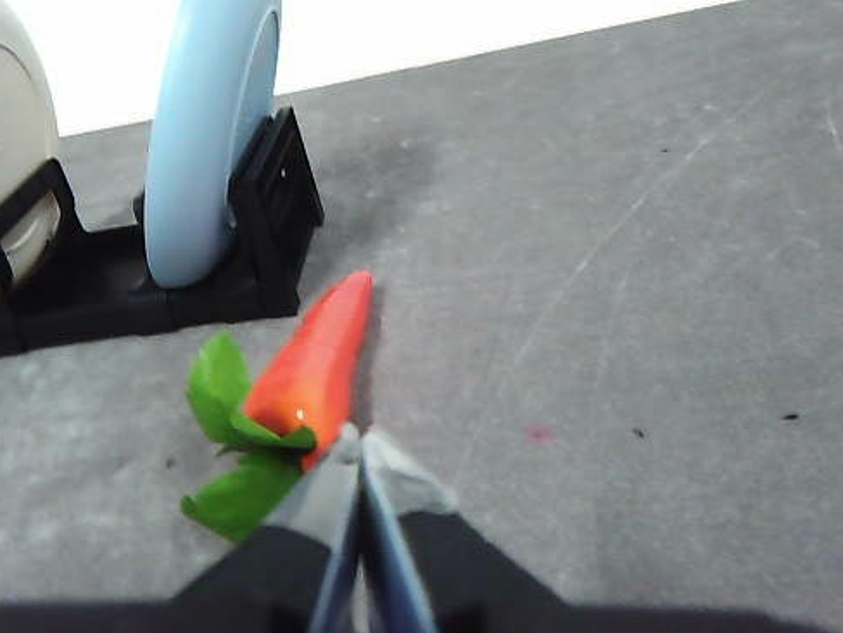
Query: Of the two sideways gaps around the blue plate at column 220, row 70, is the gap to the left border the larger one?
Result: No.
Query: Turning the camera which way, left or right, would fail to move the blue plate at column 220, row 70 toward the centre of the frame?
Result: Right.
